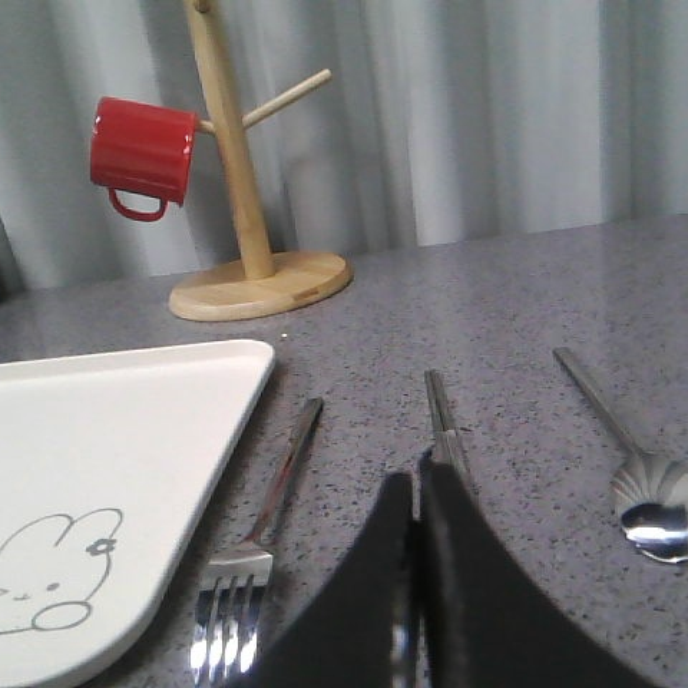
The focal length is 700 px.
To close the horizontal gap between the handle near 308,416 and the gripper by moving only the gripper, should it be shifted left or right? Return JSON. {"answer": "left"}
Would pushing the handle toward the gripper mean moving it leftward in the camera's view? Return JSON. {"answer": "no"}
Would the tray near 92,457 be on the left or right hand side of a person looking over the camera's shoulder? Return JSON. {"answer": "left"}
